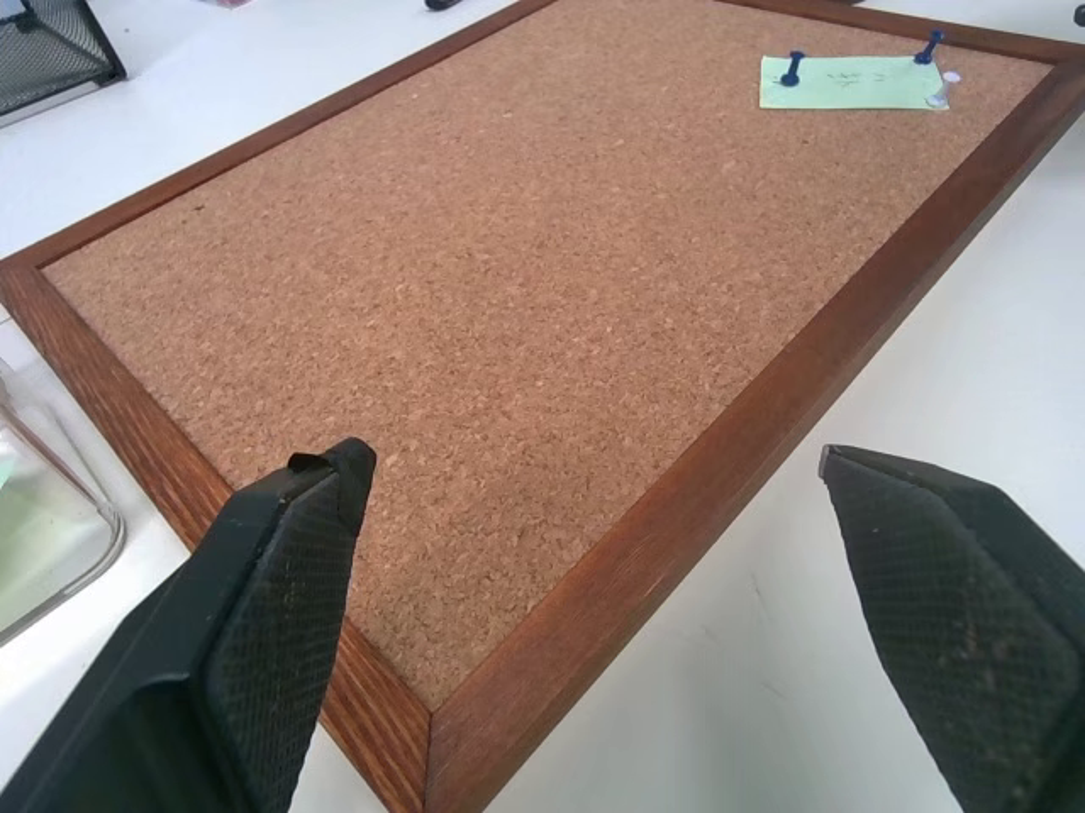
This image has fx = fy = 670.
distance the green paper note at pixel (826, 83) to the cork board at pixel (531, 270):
7.0 inches
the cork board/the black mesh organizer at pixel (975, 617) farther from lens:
the cork board
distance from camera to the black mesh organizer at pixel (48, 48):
17.1 inches
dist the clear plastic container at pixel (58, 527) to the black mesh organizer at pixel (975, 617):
8.4 inches
